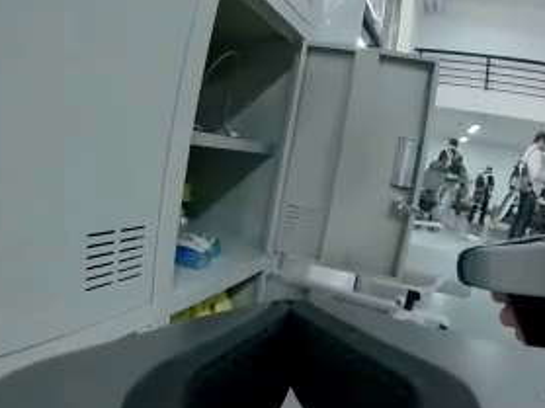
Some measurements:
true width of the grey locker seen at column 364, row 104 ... 25.2 cm
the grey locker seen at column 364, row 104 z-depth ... 52.9 cm
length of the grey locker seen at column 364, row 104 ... 41.9 cm
